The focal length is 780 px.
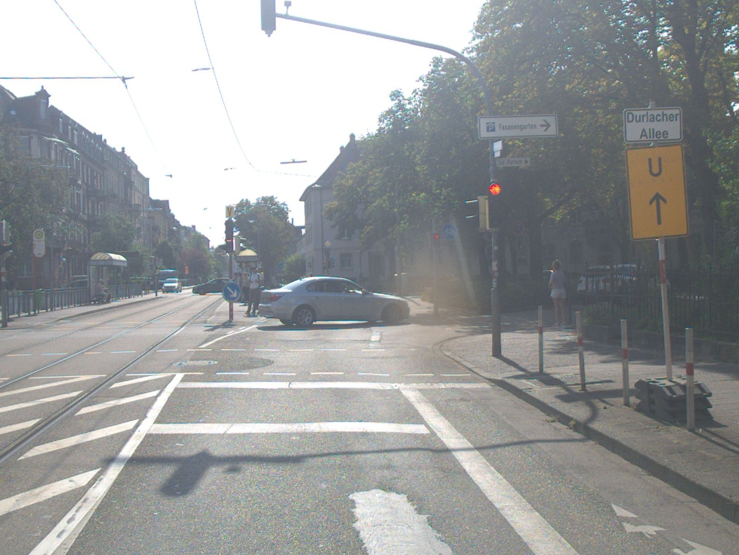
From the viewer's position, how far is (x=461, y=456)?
6960mm

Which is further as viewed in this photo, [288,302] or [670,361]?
[288,302]

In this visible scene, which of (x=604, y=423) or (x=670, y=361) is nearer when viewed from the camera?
(x=604, y=423)

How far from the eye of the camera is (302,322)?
23.6 metres

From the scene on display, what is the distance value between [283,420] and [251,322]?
18.1 meters

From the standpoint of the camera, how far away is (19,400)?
32.5ft

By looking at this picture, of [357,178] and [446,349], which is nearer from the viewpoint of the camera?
[446,349]

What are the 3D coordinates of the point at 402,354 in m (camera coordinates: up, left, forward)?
(-1.45, -0.64, 15.50)

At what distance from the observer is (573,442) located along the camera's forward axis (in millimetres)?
7653

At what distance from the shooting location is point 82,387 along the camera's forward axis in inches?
431

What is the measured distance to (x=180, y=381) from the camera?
11.6 m

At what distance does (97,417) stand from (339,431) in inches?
108

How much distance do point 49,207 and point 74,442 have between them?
174ft

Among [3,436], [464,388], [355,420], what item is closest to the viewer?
[3,436]

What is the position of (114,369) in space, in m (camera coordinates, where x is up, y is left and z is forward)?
(-1.49, 4.34, 13.23)

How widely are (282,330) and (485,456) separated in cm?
1643

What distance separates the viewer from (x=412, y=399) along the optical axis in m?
10.0

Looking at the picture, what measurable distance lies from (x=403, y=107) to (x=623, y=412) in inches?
1109

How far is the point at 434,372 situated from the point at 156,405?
496 centimetres

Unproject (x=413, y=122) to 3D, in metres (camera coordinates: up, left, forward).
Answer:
(6.63, -1.96, 35.32)

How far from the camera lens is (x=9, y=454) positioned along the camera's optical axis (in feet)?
22.6

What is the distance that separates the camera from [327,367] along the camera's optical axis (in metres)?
13.2

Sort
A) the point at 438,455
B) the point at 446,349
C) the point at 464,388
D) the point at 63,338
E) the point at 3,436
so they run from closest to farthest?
1. the point at 438,455
2. the point at 3,436
3. the point at 464,388
4. the point at 446,349
5. the point at 63,338
